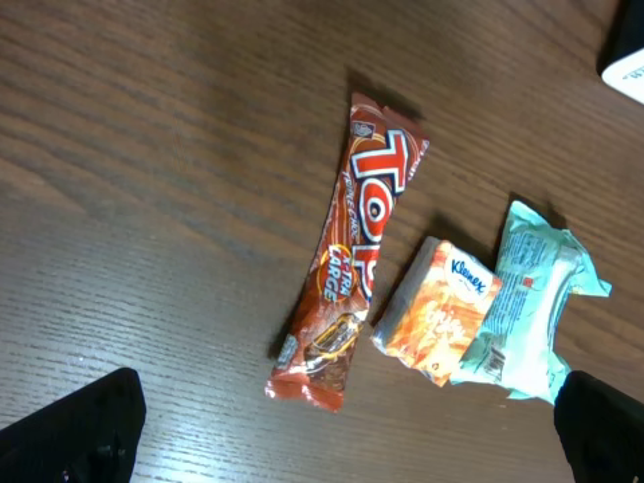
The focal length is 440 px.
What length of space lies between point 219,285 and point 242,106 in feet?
0.322

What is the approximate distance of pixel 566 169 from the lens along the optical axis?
0.952 feet

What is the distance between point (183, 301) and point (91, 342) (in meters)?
0.050

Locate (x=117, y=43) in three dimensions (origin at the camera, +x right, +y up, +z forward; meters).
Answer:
(-0.100, 0.097, 0.219)

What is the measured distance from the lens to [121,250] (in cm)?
23.2

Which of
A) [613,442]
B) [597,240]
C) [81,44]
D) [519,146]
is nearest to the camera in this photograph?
[613,442]

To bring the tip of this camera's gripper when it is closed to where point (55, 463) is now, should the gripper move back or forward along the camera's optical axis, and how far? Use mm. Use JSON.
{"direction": "back", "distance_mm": 21}

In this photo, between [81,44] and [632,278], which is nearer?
[81,44]

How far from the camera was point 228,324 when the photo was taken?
250 millimetres

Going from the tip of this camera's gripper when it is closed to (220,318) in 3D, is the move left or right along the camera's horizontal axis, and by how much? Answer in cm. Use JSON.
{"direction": "left", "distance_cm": 6.1}

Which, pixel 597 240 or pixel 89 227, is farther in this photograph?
pixel 597 240

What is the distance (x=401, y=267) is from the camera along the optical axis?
0.271 meters

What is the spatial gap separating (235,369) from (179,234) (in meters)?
0.084

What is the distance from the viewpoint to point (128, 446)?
9.6cm

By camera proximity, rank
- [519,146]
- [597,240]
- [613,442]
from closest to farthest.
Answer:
[613,442] < [519,146] < [597,240]

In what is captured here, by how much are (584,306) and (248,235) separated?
0.816 ft

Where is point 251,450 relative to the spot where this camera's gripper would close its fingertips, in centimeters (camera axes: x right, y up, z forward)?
(-4.7, -9.2, 16.9)

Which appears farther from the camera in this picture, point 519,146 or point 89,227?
point 519,146

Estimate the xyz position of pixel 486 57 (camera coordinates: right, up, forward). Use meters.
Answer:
(0.103, 0.115, 0.265)

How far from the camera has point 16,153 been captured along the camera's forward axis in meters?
0.216

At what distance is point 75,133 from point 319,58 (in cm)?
13.1

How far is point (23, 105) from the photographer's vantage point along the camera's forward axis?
213 millimetres

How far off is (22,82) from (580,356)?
38.7 centimetres

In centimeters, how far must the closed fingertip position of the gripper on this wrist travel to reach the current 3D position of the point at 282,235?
16.2

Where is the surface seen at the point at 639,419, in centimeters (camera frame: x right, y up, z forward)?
(5.2, -2.9, 6.8)

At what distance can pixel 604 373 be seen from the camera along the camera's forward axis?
0.324m

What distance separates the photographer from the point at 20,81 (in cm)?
21.2
